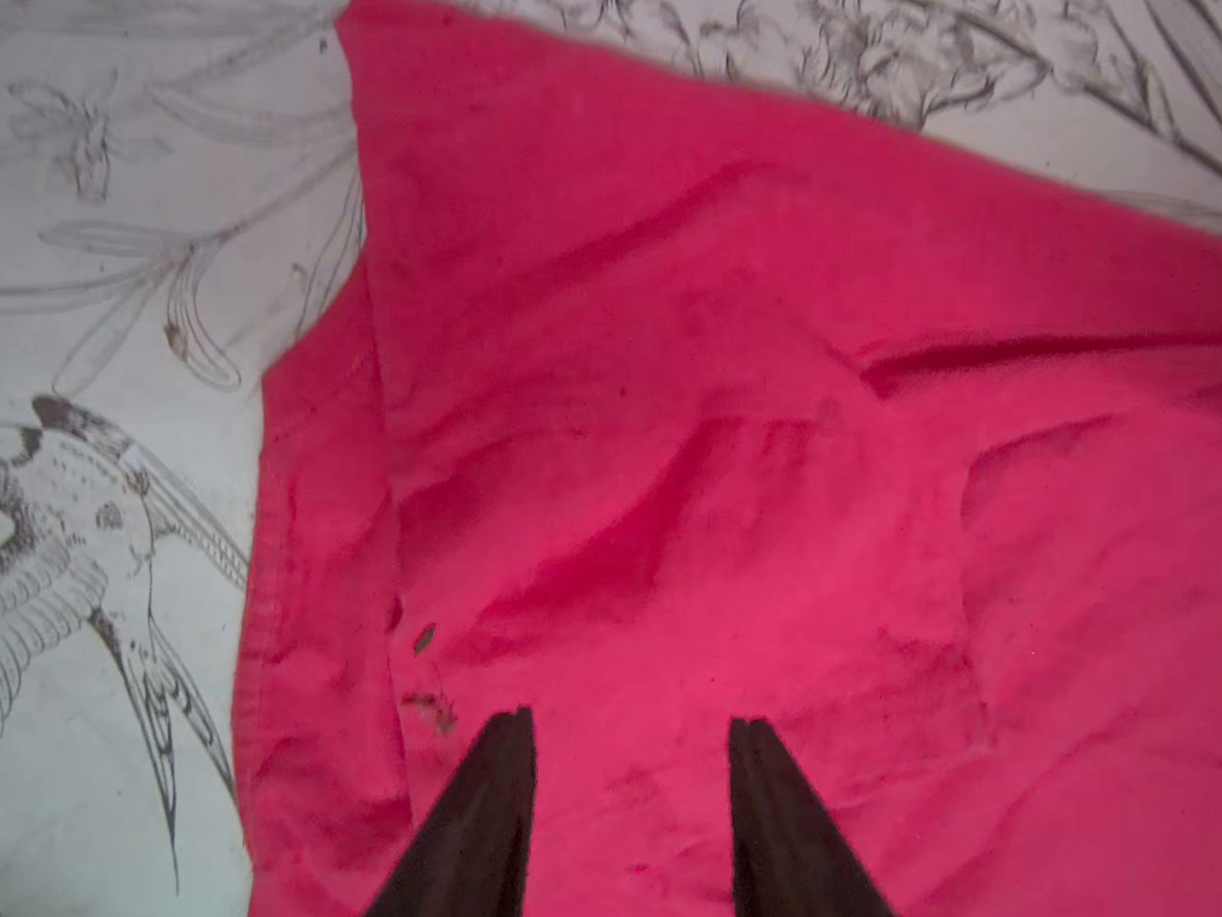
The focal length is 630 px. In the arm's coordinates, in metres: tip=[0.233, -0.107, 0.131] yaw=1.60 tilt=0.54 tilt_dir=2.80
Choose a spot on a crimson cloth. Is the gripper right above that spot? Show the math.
Crimson cloth: at (751, 411)
Spot straight below the gripper: (561, 567)
Offset right in the image ≈ 0.067 m
Offset up in the image ≈ 0.049 m
Image right, in the arm's axes = (cos(yaw), sin(yaw)) = (cos(1.60), sin(1.60)) = (-0.029, 1.000)
Image up, in the arm's axes = (-sin(yaw), cos(yaw)) = (-1.000, -0.029)
Move = offset right * image right + offset up * image up = 0.067 * (-0.029, 1.000) + 0.049 * (-1.000, -0.029) = (-0.051, 0.066) m
Goal = tip + move = (0.233, -0.107) + (-0.051, 0.066) = (0.182, -0.041) m
Length of the move = sqrt((-0.051)^2 + 0.066^2) = 0.083 m
Lined up (within 0.02 m)? 0.083 >= 0.02, so no
